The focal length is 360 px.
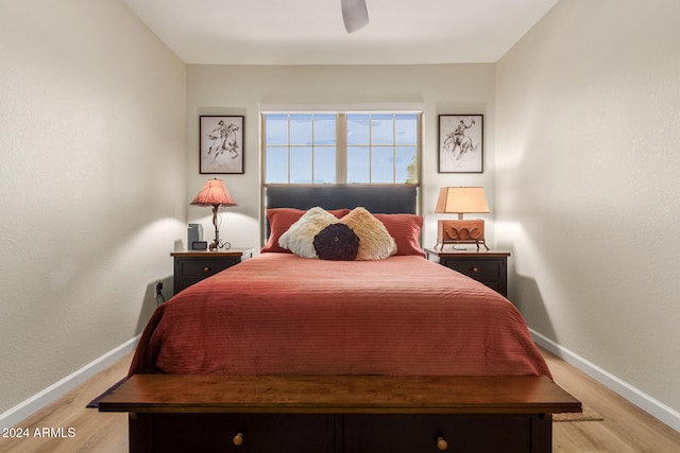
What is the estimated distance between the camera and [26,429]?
68.8 inches

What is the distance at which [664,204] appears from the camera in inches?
71.9

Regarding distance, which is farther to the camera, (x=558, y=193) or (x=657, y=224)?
(x=558, y=193)

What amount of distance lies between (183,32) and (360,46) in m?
1.54

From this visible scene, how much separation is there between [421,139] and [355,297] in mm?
2683

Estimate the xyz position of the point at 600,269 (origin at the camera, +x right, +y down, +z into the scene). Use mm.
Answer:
(1639, 274, 2258)

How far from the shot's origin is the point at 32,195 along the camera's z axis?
191 cm

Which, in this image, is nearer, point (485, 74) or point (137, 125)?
point (137, 125)

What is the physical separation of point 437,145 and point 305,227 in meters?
1.71

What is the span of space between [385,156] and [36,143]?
9.10 feet

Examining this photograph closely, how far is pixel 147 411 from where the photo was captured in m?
1.19

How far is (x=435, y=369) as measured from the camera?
4.48ft

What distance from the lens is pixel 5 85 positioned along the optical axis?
1.74 m

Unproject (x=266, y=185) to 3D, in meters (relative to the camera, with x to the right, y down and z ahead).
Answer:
(-0.76, -0.43, 3.71)

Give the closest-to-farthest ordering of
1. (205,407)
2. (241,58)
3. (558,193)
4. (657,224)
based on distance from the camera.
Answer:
(205,407)
(657,224)
(558,193)
(241,58)

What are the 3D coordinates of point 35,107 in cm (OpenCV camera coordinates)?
(-162, -63, 192)

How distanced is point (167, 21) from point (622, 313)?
3819mm

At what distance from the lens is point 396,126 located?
3717 millimetres

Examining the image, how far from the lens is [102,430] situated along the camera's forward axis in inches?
68.0

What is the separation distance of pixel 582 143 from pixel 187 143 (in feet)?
11.2

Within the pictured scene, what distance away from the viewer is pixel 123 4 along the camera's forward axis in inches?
105

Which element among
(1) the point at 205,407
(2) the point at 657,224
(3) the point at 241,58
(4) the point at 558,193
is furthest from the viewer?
(3) the point at 241,58

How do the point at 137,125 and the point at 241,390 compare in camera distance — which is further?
the point at 137,125
